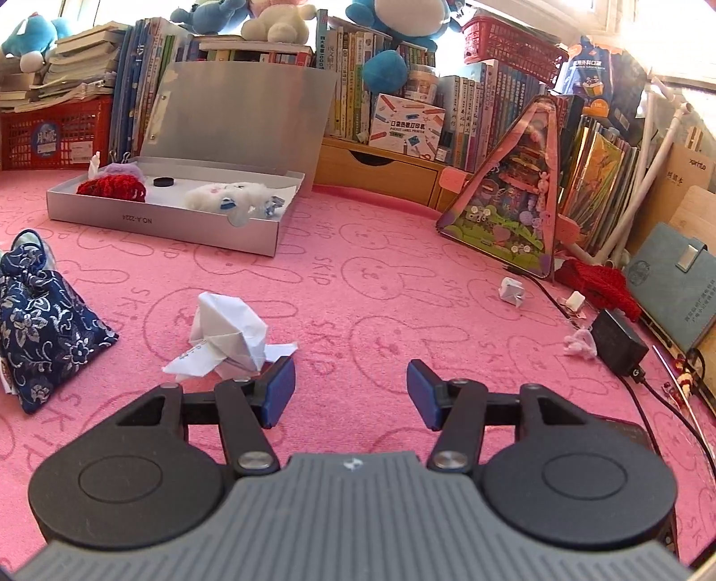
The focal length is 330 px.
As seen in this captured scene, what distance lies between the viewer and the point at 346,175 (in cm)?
54.0

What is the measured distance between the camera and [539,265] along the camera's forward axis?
1.393 feet

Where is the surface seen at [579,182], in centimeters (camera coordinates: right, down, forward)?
(43.2, -19.7, 51.4)

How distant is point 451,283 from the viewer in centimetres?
34.6

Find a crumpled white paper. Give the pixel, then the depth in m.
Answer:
(228, 335), 0.145 m

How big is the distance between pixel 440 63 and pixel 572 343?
546 millimetres

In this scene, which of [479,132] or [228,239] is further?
[479,132]

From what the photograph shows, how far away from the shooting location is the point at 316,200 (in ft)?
1.651

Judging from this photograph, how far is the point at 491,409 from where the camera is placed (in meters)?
0.084

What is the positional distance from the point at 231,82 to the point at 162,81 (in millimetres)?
137

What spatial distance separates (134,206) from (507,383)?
362 millimetres

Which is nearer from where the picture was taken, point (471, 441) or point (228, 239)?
point (471, 441)

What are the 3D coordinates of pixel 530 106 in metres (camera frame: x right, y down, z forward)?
(0.230, -0.233, 0.346)

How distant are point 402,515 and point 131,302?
23.0 cm

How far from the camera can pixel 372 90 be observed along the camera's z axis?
20.06 inches

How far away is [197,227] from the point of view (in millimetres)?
283

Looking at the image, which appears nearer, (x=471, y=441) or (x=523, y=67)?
(x=471, y=441)

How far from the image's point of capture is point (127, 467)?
1.79 inches
